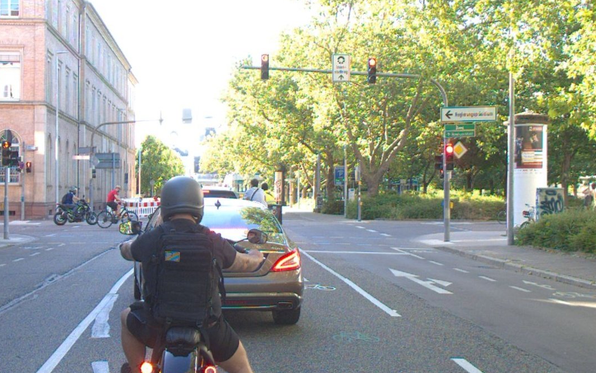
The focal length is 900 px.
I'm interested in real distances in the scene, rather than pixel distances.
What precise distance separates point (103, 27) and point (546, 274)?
176ft

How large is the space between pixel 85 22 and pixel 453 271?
46.1m

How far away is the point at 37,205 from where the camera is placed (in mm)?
47117

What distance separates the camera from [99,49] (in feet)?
224

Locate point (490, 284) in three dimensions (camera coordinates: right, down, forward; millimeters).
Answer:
(3451, 1678, 16589)

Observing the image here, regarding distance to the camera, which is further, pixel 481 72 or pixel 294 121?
pixel 294 121

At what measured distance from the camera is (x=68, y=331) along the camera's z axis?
9.92 m

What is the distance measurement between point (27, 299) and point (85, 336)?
4.04 metres

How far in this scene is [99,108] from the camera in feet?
225

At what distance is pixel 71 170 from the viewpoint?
185 ft

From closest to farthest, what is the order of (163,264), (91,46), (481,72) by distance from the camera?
(163,264) < (481,72) < (91,46)

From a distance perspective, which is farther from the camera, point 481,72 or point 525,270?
point 481,72

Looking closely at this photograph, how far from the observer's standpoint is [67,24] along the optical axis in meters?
55.6

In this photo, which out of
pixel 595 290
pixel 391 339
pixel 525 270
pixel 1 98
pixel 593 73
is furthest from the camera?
pixel 1 98

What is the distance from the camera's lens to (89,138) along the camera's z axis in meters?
62.7

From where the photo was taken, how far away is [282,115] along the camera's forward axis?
232ft

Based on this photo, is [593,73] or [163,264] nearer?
[163,264]

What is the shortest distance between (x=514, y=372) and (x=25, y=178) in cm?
4223

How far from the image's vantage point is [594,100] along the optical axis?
24.8m

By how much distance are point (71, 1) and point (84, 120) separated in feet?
25.4

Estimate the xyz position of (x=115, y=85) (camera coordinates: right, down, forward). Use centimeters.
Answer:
(-1612, -851, 7901)

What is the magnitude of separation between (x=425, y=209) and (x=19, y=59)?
24.4 metres

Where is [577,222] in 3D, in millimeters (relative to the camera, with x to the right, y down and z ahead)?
(7036, 863, 23443)
